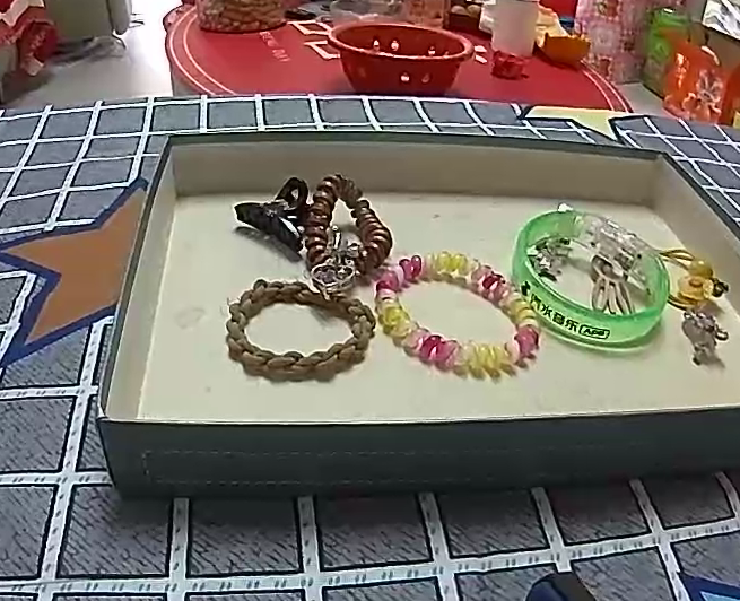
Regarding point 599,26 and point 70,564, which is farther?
point 599,26

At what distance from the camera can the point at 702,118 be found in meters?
2.162

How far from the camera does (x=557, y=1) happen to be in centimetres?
258.1

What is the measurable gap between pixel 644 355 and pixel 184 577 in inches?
8.11

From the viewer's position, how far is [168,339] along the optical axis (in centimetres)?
26.8

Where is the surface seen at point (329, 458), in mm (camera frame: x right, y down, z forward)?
(-11, 46, 201)

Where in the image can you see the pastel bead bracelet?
(458, 315)

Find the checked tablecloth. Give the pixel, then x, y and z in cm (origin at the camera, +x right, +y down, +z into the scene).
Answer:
(113, 598), at (-7.1, 8.5, 17.5)

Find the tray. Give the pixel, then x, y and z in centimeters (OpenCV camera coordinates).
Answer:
(475, 456), at (3.3, 4.7, 20.9)

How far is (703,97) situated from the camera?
2.140 metres

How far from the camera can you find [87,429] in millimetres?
227

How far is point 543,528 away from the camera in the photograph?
0.211 metres

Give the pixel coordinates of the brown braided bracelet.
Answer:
(299, 329)

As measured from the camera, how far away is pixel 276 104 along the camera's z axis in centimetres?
49.1

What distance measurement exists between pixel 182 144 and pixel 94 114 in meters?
0.159

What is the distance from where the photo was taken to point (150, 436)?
0.619 feet

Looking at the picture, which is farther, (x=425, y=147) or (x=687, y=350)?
(x=425, y=147)

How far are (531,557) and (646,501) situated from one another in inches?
2.09

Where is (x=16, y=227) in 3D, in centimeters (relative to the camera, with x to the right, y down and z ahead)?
(-18.6, -4.3, 33.6)

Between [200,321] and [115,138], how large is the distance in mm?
227

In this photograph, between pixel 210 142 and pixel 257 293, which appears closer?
pixel 257 293
